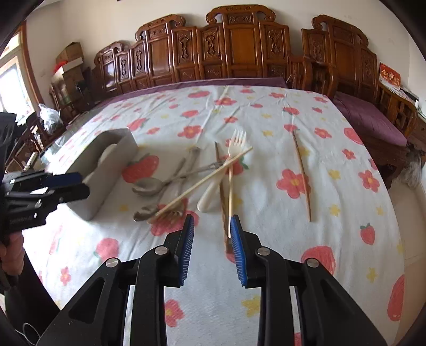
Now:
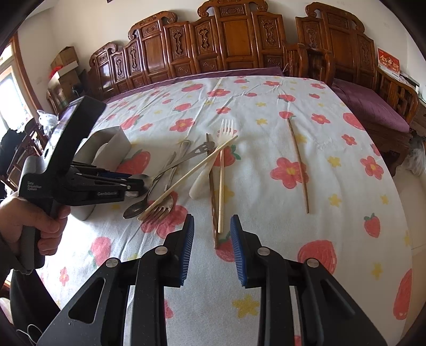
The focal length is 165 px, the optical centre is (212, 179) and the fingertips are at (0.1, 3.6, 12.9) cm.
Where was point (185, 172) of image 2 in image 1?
[197, 178]
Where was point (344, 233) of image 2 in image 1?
[343, 240]
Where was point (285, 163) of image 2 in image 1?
[289, 174]
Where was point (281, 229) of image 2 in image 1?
[286, 235]
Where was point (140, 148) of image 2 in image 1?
[147, 151]
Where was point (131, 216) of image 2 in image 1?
[140, 219]
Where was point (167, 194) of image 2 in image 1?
[179, 199]
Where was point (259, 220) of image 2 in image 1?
[266, 226]
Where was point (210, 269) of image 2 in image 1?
[220, 271]
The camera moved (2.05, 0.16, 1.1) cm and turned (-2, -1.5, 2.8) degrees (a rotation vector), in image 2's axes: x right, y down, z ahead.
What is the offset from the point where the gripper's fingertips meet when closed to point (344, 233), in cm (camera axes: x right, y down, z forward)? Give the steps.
In image 1: (343, 240)
Lens distortion: too large to triangulate
Depth by eye ≈ 13.7 cm
Right of the camera ≈ 15.5 cm
Down from the camera ≈ 6.2 cm
Offset = (right, down, depth) − fingertips = (15.5, 6.2, 13.7) − (0.1, 3.6, 12.9) = (15.4, 2.6, 0.8) cm
Would the fingertips close on that exact spot? no
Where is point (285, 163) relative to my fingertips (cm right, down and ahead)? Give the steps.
In image 1: (289, 174)
Lens distortion: small
Without the rotation = (289, 174) rotated by (2, 1.5, -2.8) degrees = (294, 164)
Disparity in x = 294 − 285 = 9 px, too small to triangulate
Depth by eye ≈ 22.1 cm
Right of the camera ≈ 10.6 cm
Down from the camera ≈ -2.4 cm
Offset = (right, down, depth) − fingertips = (10.6, -2.4, 22.1) − (0.1, 3.6, 12.9) = (10.5, -6.0, 9.2) cm
Would the fingertips close on that exact spot? no
